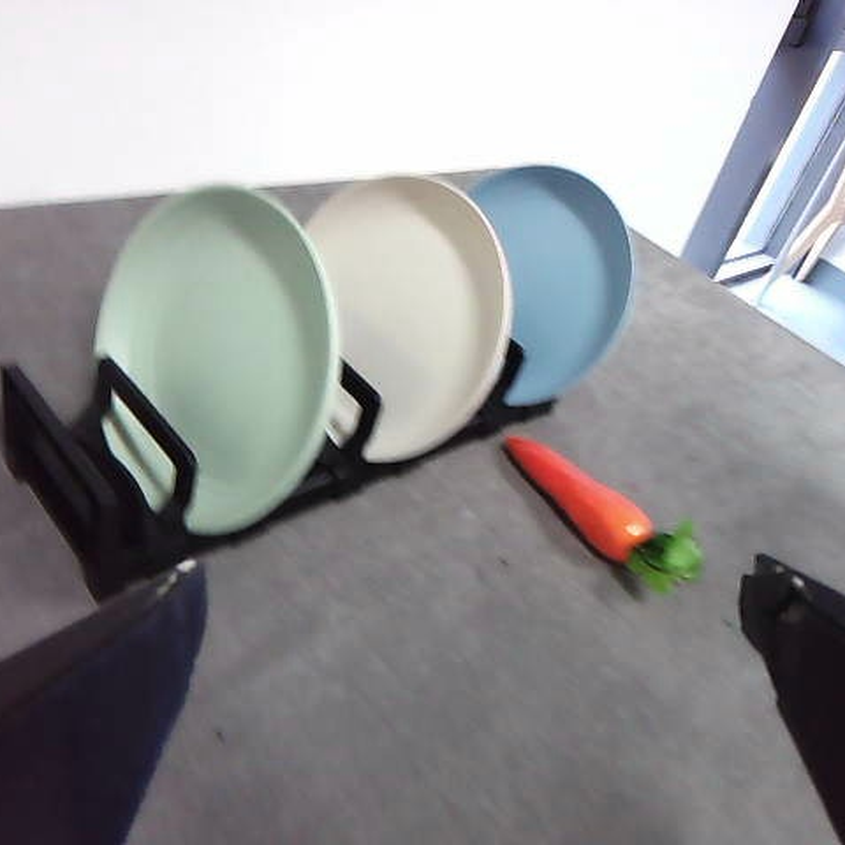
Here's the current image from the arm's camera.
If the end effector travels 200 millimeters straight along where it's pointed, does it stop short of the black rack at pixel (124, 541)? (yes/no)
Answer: Yes.
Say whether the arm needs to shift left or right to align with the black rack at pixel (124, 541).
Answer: Left.
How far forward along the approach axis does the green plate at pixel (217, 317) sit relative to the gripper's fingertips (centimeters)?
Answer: 37.7 centimeters.
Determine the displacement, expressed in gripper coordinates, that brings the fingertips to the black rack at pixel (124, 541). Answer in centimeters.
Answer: 20.0 centimeters to the left, 14.8 centimeters down, 28.5 centimeters forward.
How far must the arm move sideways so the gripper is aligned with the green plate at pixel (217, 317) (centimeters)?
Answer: 16.4 centimeters to the left.
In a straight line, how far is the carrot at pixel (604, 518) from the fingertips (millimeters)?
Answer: 448 millimeters.
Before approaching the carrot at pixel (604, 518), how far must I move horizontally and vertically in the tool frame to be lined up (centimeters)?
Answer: 8.9 centimeters to the right, 19.1 centimeters down.
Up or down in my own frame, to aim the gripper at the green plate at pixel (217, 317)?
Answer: Down.
